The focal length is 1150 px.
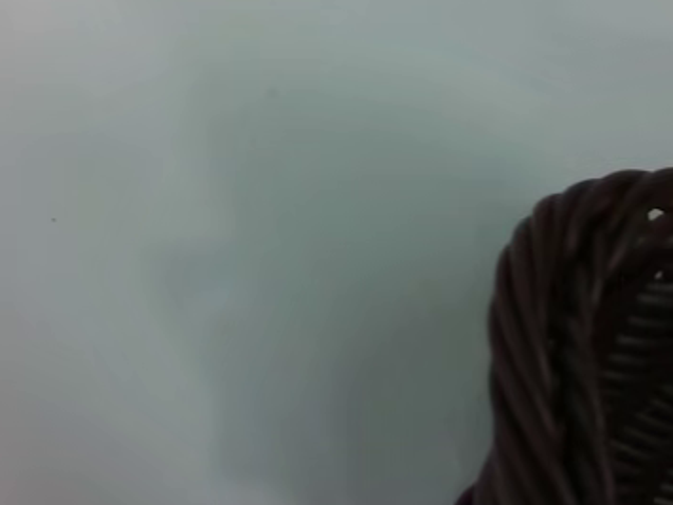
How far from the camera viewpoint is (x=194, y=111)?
31.6 centimetres

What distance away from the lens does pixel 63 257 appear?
0.288m

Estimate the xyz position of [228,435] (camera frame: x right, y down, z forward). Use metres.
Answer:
(-0.026, 0.045, 0.280)

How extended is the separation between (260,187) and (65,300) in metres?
0.061

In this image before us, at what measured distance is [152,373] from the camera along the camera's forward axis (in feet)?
0.922

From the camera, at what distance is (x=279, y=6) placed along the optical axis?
338 millimetres

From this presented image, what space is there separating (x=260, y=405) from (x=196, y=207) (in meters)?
0.056

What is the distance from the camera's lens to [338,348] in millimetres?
297

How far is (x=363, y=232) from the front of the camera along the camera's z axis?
0.313m

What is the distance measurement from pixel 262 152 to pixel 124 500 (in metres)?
0.102

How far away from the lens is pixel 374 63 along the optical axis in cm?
33.7

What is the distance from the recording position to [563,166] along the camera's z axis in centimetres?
33.8

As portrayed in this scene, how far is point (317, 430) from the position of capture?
28.7 centimetres

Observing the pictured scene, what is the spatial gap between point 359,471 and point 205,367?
0.150 feet

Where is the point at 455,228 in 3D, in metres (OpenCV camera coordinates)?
(0.033, -0.007, 0.321)

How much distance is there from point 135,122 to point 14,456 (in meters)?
0.096

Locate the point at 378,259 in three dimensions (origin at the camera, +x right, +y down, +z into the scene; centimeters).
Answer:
(1.1, 0.2, 31.1)

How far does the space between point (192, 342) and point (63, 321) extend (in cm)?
3.2
